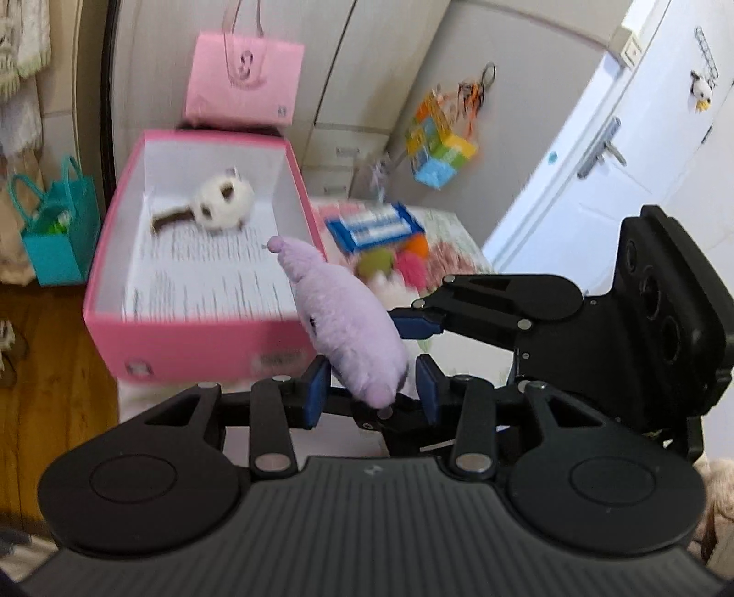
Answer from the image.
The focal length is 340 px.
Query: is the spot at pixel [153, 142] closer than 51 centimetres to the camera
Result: Yes.
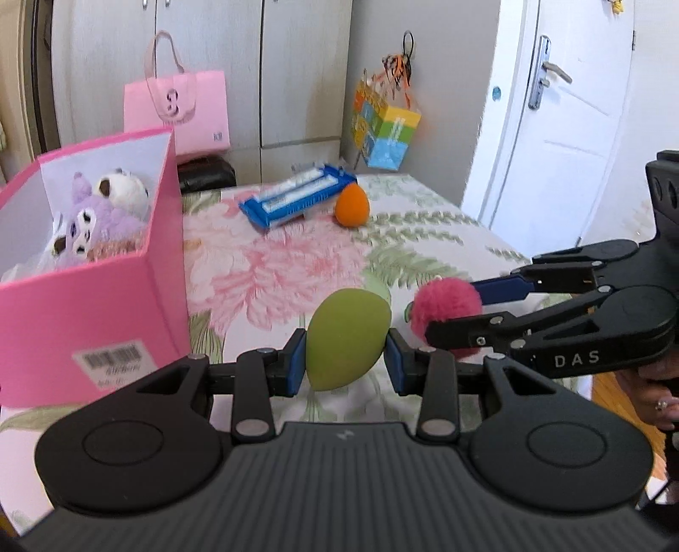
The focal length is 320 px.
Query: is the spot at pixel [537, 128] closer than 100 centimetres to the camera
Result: Yes.
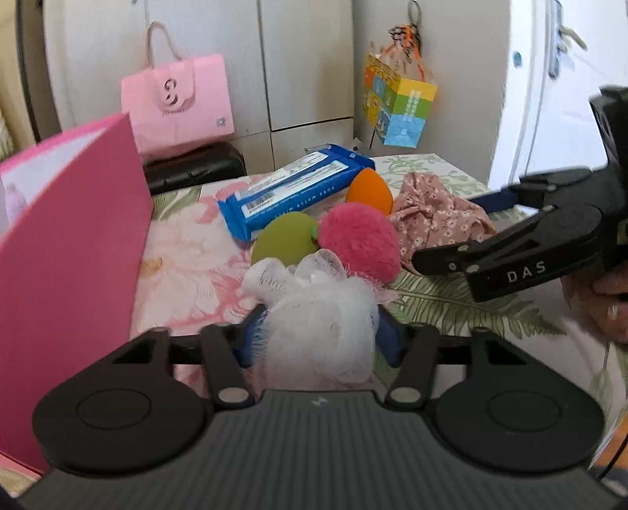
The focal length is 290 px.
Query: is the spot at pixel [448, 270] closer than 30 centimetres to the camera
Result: Yes.
